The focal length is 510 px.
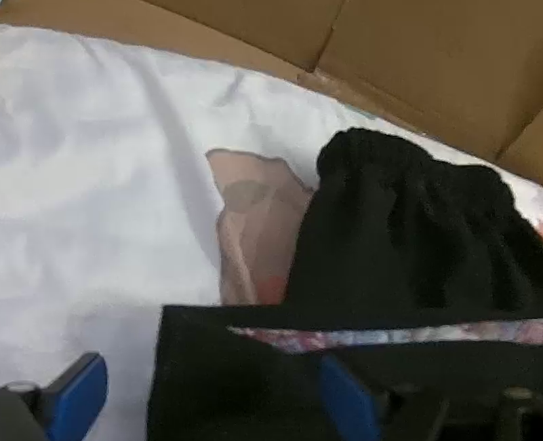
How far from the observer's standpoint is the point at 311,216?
26.6cm

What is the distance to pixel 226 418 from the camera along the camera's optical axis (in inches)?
6.83

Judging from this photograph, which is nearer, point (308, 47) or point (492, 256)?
point (492, 256)

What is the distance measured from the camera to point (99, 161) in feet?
0.859

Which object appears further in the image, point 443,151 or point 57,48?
point 443,151

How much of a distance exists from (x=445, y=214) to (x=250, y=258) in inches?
4.41

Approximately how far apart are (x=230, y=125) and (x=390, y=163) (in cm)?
10.7

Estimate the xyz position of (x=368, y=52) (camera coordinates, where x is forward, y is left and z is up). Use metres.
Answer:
(0.456, -0.095, 0.160)

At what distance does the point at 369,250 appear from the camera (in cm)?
25.6

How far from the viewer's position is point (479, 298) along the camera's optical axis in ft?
0.850

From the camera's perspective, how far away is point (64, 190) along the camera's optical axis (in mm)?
241

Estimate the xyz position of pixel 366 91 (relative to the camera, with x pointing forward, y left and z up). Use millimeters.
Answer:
(478, -95, 127)

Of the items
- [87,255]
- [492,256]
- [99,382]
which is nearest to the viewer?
[99,382]

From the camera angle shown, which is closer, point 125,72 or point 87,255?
point 87,255

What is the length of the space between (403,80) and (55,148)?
337mm

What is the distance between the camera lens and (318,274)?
0.242 metres

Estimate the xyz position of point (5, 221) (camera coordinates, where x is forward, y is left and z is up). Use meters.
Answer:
(0.215, 0.126, 0.000)

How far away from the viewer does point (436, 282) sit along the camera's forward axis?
0.830 ft

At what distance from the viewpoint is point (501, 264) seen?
11.00 inches

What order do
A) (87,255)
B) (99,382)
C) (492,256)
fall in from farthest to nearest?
1. (492,256)
2. (87,255)
3. (99,382)

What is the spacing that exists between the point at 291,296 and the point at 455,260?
0.094 metres

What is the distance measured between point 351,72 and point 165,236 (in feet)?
0.983

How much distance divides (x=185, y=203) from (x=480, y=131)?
1.119 ft
